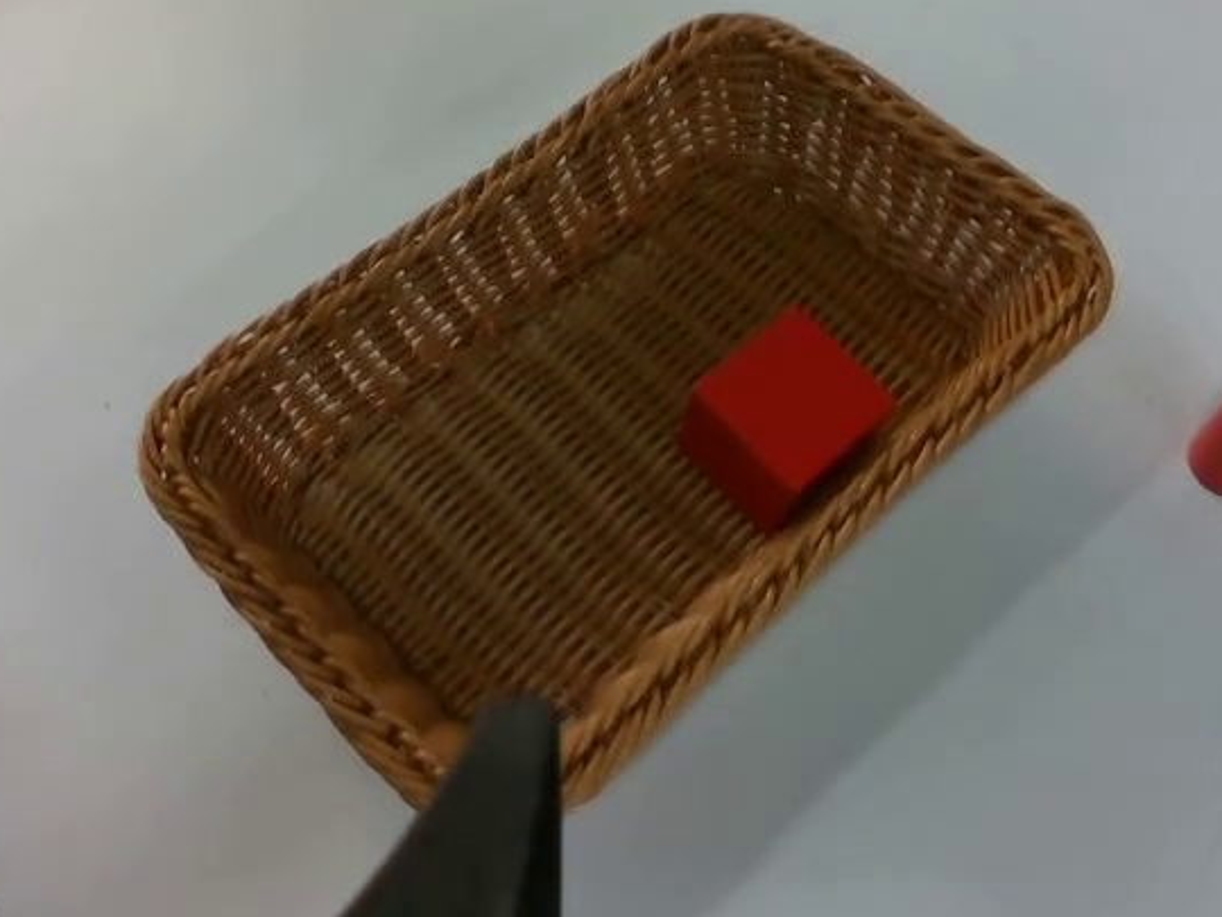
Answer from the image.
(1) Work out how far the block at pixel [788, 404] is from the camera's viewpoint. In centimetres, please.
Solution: The depth is 43.9 cm.
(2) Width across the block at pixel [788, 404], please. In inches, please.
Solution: 2.5 in
